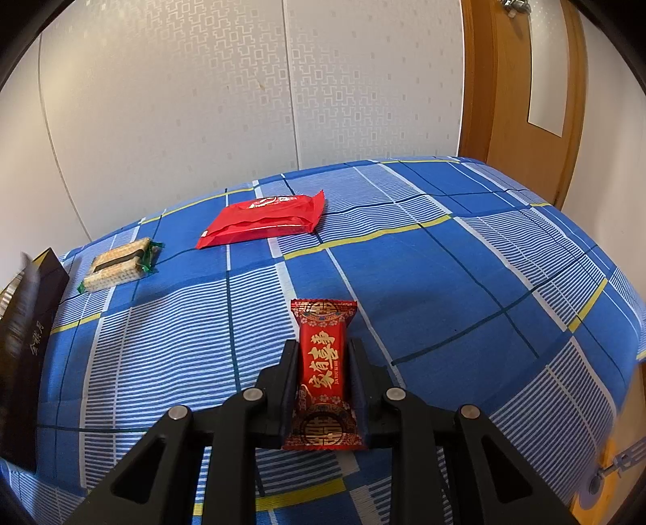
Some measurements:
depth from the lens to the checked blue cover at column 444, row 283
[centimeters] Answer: 15.9 centimeters, roughly.
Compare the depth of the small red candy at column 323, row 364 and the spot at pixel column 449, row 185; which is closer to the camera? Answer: The small red candy at column 323, row 364.
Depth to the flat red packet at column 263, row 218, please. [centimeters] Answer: About 20.7 centimeters from the camera.
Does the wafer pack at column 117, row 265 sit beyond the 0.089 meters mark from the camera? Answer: Yes
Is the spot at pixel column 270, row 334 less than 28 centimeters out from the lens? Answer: Yes
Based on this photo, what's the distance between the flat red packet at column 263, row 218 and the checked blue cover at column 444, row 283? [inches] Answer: Best guess: 6.1 inches.
